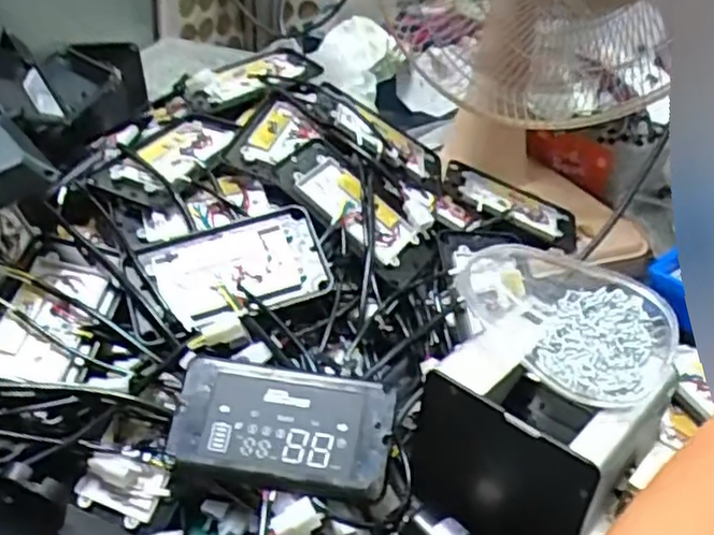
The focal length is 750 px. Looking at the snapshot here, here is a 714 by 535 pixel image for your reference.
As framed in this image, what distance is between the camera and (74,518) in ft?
1.558

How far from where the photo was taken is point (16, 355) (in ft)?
1.867

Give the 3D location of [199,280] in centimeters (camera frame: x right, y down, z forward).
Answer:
(-12.7, 1.1, 60.3)

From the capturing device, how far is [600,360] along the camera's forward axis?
0.491 meters

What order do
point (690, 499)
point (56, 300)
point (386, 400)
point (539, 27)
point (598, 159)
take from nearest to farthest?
point (690, 499) → point (386, 400) → point (56, 300) → point (539, 27) → point (598, 159)

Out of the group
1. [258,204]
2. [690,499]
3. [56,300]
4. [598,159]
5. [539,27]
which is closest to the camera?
[690,499]

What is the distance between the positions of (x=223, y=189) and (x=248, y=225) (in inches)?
2.67

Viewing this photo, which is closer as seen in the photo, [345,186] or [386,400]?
[386,400]

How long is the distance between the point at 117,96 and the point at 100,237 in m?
0.315

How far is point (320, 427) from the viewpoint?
524 millimetres

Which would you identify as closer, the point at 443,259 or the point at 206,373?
the point at 206,373

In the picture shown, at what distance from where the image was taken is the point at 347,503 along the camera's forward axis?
1.657 feet

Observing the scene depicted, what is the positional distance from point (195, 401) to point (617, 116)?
566mm

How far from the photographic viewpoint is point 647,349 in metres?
0.509

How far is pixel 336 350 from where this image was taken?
625 millimetres

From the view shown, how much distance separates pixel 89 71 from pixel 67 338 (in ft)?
1.312

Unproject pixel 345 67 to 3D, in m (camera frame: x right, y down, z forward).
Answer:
(-0.015, -0.271, 1.009)

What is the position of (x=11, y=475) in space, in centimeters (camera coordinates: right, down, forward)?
(-20.5, 12.3, 44.2)

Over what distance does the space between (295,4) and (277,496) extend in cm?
110.3

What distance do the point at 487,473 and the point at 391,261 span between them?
197mm

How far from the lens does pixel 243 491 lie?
0.522 m

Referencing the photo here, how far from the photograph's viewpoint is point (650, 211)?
3.297ft

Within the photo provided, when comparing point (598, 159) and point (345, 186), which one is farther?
point (598, 159)
